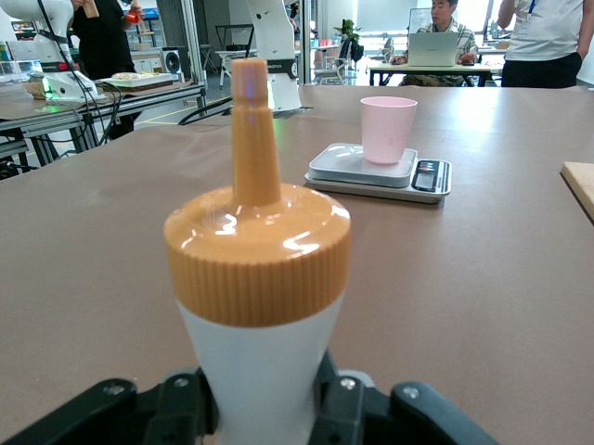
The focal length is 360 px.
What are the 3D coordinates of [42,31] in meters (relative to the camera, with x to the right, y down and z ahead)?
(-0.962, -0.720, 1.334)

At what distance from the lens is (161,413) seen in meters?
0.098

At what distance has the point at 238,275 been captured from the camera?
0.076 meters

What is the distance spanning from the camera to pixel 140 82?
5.684 feet

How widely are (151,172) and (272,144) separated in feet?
1.944

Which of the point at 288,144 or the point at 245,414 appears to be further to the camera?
the point at 288,144

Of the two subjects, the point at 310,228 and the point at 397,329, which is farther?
the point at 397,329

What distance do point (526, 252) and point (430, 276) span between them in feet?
0.394

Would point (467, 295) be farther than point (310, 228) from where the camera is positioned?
Yes

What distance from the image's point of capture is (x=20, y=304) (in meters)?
0.316

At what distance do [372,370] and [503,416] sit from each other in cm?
8.0

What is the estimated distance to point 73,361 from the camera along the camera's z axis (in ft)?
0.846

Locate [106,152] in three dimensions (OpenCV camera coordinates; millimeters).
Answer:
(-401, -149, 742)

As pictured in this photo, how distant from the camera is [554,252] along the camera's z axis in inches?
14.56

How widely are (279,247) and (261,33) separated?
1073 mm

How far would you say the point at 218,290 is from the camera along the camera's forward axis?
0.257 ft

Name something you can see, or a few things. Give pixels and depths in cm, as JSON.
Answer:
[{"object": "orange nozzle cap", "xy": [255, 232], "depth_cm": 8.2}]

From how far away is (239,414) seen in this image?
0.338ft
